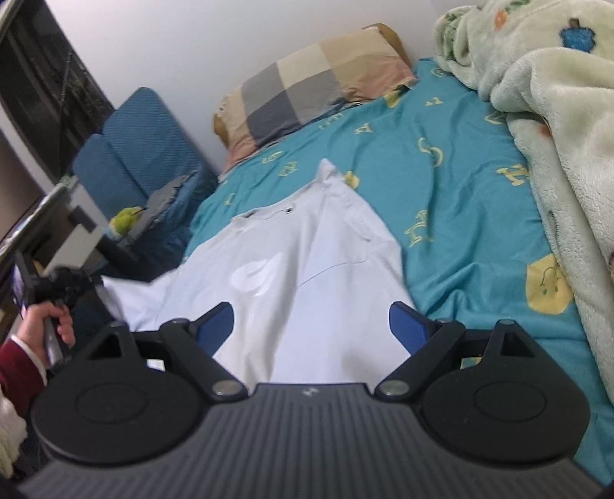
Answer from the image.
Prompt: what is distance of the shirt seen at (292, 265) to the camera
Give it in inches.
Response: About 15.1 in.

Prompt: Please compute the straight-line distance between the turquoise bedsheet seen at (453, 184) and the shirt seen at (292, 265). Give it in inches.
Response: About 10.4 in.

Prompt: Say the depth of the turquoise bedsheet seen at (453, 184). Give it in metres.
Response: About 0.384 m.

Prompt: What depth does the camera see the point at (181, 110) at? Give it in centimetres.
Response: About 117.8 cm.

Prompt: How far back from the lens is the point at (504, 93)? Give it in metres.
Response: About 0.282 m.

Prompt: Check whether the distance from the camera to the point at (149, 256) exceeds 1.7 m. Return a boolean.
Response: False

